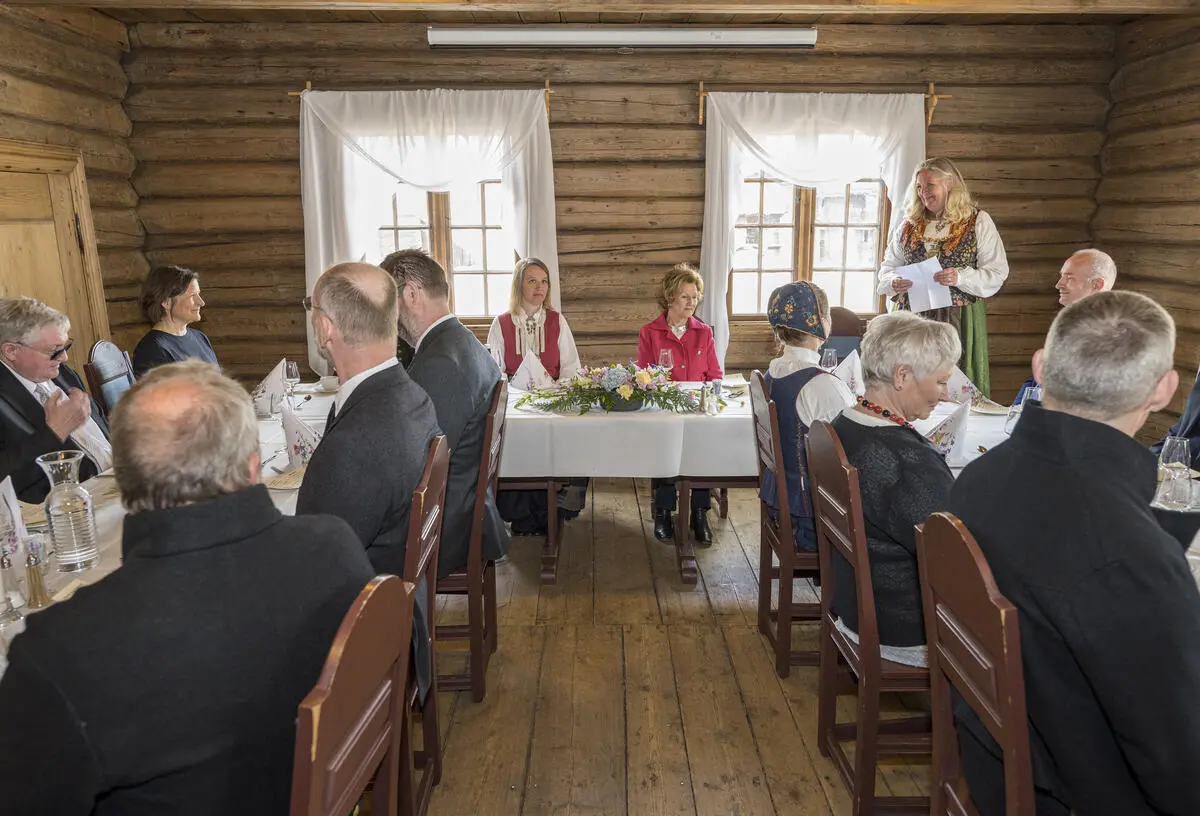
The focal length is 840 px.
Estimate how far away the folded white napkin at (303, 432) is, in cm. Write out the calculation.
Opposite edges: (288, 396), (302, 469)
True size: about 24.2 cm
Size in the image = sqrt((302 - 288)^2 + (469 - 396)^2) = 74 px
Distance = focal length * true size / size in the image = 840 * 24.2 / 74 = 274.7 cm
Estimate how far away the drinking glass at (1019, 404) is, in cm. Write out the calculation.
Opposite edges: (1039, 384), (1004, 432)
True size: about 21.6 cm
Size in the image = sqrt((1039 - 1004)^2 + (432 - 384)^2) = 59 px
Distance = focal length * true size / size in the image = 840 * 21.6 / 59 = 307.5 cm
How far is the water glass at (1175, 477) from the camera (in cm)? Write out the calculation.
Opposite edges: (1180, 437), (1172, 509)
True size: about 19.1 cm
Size in the image = sqrt((1180 - 1172)^2 + (509 - 437)^2) = 72 px
Distance = focal length * true size / size in the image = 840 * 19.1 / 72 = 222.8 cm
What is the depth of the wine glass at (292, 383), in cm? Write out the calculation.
Opposite edges: (291, 360), (292, 402)
True size: about 20.5 cm
Size in the image = sqrt((292 - 291)^2 + (402 - 360)^2) = 42 px
Distance = focal length * true size / size in the image = 840 * 20.5 / 42 = 410.0 cm
